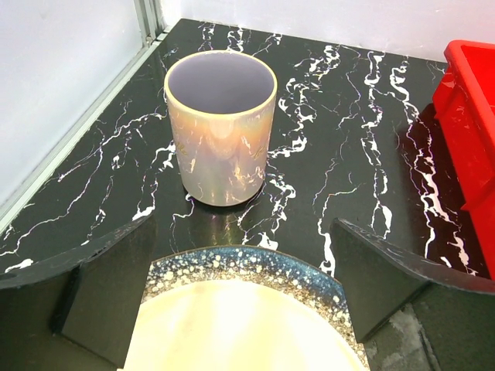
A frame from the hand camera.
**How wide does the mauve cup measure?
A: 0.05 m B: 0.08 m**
B: 0.08 m

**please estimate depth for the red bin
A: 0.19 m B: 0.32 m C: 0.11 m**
B: 0.32 m

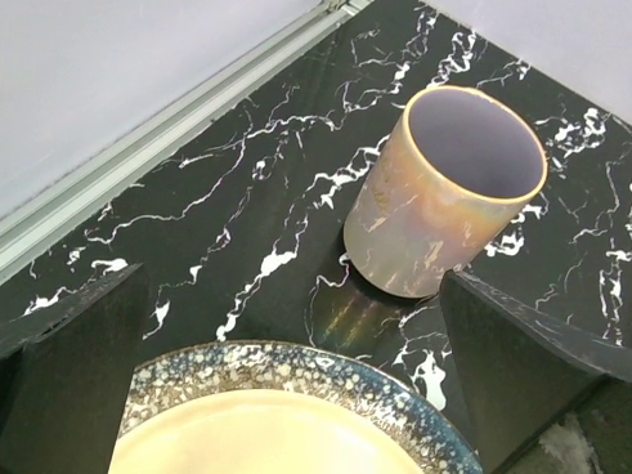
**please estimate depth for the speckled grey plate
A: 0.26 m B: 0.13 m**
A: 0.26 m

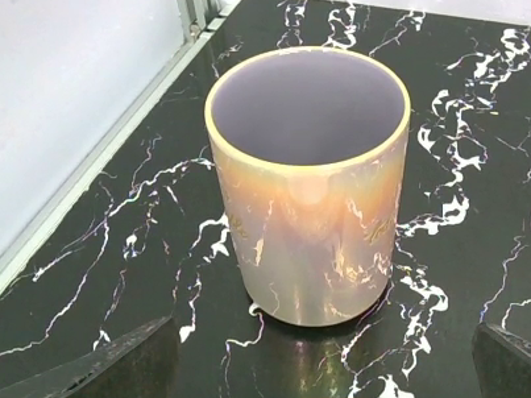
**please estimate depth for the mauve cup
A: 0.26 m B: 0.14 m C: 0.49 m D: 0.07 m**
A: 0.26 m

